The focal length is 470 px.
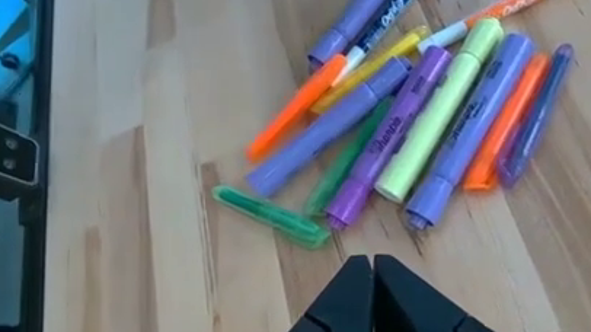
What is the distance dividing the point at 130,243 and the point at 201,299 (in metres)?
0.074

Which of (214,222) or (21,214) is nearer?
(214,222)

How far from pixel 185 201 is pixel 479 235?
0.191 m

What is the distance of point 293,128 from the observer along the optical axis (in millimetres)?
311

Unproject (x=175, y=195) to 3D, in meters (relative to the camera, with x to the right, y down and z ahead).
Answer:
(-0.082, 0.021, 0.331)

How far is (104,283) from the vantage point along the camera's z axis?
0.327 m

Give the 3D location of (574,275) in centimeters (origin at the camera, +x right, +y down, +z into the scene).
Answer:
(13.3, 5.2, 21.3)

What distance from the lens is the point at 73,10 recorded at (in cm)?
47.0

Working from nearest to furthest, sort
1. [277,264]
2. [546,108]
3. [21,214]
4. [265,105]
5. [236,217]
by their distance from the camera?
[546,108] < [277,264] < [236,217] < [265,105] < [21,214]

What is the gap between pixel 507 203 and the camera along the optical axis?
0.239 m

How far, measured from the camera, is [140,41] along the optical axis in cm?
41.3

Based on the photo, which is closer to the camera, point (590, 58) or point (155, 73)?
point (590, 58)

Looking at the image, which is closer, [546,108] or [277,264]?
[546,108]

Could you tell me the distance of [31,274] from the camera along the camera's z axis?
14.00 inches

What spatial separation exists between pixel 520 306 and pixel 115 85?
13.50 inches

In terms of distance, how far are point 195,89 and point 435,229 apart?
20.9cm

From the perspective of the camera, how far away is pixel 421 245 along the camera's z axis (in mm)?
249

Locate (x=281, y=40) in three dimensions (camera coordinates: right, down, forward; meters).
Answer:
(-0.009, -0.090, 0.347)

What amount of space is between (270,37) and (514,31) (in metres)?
0.168

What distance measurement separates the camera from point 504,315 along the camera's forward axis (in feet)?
0.717

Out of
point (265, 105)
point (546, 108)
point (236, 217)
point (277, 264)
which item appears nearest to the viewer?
point (546, 108)

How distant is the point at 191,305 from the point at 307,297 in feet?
0.254

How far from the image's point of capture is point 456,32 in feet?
0.926
